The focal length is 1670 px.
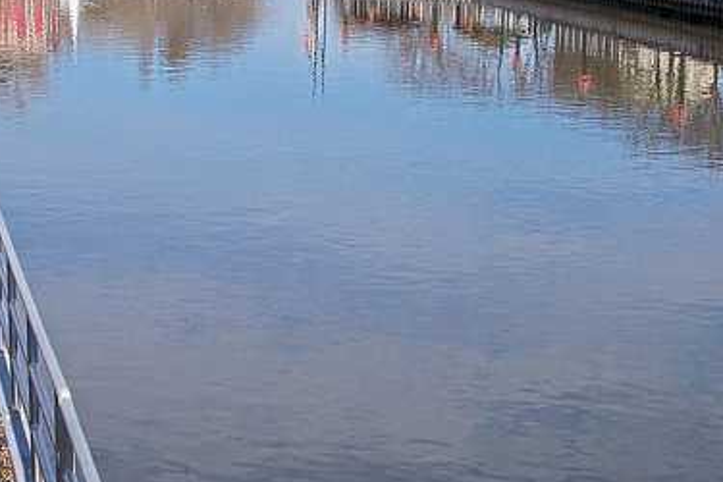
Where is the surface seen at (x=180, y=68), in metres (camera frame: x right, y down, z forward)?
(-4.67, -4.45, 42.95)

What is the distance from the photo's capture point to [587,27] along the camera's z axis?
56.8 meters

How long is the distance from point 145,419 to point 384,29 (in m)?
43.7

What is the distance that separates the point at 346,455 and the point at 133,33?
1583 inches

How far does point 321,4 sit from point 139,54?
2322 cm

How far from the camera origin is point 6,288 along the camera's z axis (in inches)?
453

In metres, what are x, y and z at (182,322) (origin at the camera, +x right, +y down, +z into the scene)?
(-1.88, 0.86, 17.57)

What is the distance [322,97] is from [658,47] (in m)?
16.5

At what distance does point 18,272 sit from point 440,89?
99.7ft

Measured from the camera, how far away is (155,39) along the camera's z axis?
167 feet

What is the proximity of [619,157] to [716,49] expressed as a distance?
21726 millimetres

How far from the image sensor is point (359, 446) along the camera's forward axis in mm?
14037

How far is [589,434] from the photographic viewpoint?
14.5 m

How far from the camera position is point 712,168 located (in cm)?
2841

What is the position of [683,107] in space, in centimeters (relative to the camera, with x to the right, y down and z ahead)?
(708, -295, 3694)

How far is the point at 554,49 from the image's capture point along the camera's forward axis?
50.1m

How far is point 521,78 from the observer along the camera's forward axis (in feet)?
139

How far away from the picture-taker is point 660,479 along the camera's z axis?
13.5 metres
